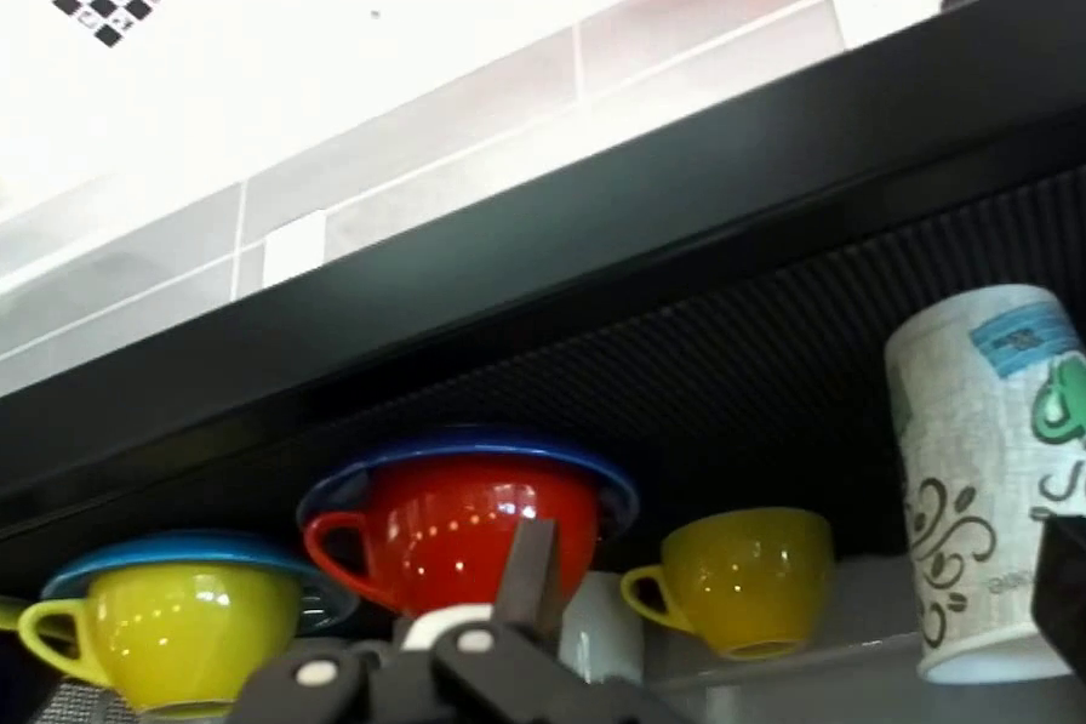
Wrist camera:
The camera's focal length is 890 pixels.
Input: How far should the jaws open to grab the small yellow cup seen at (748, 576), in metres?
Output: 0.076 m
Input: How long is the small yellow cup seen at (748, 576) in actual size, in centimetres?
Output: 11.2 cm
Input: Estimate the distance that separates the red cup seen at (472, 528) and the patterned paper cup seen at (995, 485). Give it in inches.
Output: 7.0 in
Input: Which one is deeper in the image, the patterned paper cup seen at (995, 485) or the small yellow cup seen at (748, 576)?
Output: The small yellow cup
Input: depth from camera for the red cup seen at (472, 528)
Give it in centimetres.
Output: 32.3 cm
